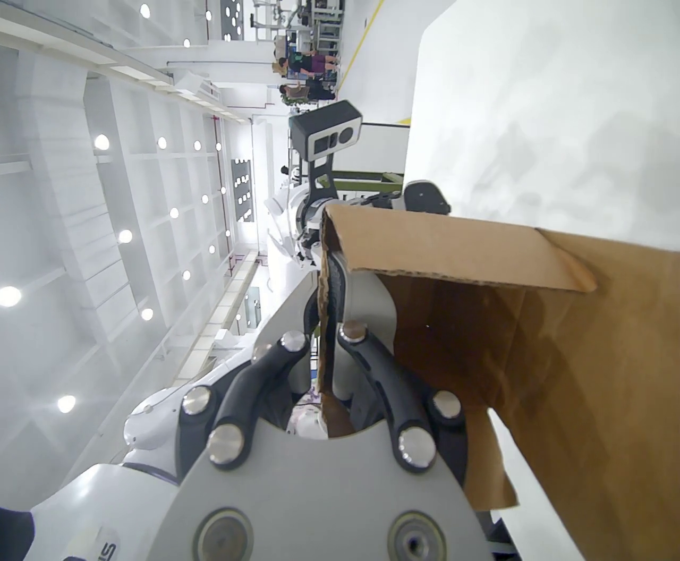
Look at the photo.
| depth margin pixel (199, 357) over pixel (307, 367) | 5.40 m |
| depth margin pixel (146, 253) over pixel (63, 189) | 1.46 m |
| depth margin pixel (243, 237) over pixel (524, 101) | 6.88 m |
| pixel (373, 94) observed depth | 2.95 m |
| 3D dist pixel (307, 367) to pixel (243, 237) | 7.50 m |
